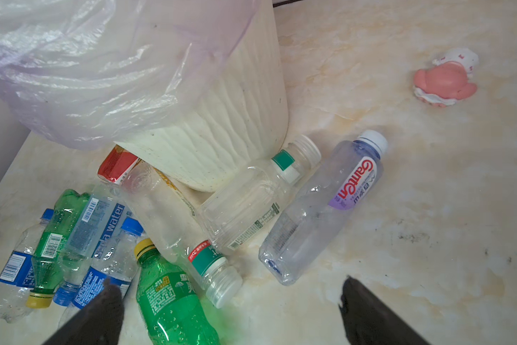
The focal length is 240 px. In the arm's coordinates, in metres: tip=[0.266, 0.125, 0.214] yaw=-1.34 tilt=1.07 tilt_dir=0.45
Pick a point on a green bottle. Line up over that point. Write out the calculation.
Green bottle: at (183, 335)
Going straight down, the gripper lands at: (304, 313)
Offset right in the picture: about -0.115 m
Offset up in the picture: about -0.020 m
Picture right, in the arm's axes = (cos(yaw), sin(yaw)) = (cos(-1.34), sin(-1.34)) = (0.229, -0.973)
Picture up, in the arm's axes = (-sin(yaw), cos(yaw)) = (0.973, 0.229)
Move = offset right * picture right + offset up * picture up = -0.115 * (0.229, -0.973) + (-0.020) * (0.973, 0.229) = (-0.046, 0.107) m
Target = tip + move = (0.266, 0.125) + (-0.046, 0.107) = (0.220, 0.232) m
Distance to move = sqrt((-0.046)^2 + 0.107^2) = 0.116 m
Lined up before the move (within 0.02 m)? 0.116 >= 0.02, so no
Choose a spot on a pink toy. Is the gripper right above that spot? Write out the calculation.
Pink toy: at (443, 85)
Going straight down, the gripper lands at: (304, 313)
Offset right in the picture: about 0.194 m
Offset up in the picture: about 0.211 m
Picture right, in the arm's axes = (cos(yaw), sin(yaw)) = (cos(-1.34), sin(-1.34)) = (0.229, -0.973)
Picture up, in the arm's axes = (-sin(yaw), cos(yaw)) = (0.973, 0.229)
Move = offset right * picture right + offset up * picture up = 0.194 * (0.229, -0.973) + 0.211 * (0.973, 0.229) = (0.250, -0.140) m
Target = tip + move = (0.266, 0.125) + (0.250, -0.140) = (0.516, -0.015) m
Distance to move = sqrt(0.250^2 + (-0.140)^2) = 0.287 m
Lined up (within 0.02 m)? 0.287 >= 0.02, so no
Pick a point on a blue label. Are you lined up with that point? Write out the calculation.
Blue label: at (17, 272)
Going straight down, the gripper lands at: (304, 313)
Offset right in the picture: about -0.414 m
Offset up in the picture: about 0.047 m
Picture right, in the arm's axes = (cos(yaw), sin(yaw)) = (cos(-1.34), sin(-1.34)) = (0.229, -0.973)
Picture up, in the arm's axes = (-sin(yaw), cos(yaw)) = (0.973, 0.229)
Move = offset right * picture right + offset up * picture up = -0.414 * (0.229, -0.973) + 0.047 * (0.973, 0.229) = (-0.049, 0.414) m
Target = tip + move = (0.266, 0.125) + (-0.049, 0.414) = (0.217, 0.539) m
Distance to move = sqrt((-0.049)^2 + 0.414^2) = 0.417 m
Lined up (within 0.02 m)? 0.417 >= 0.02, so no
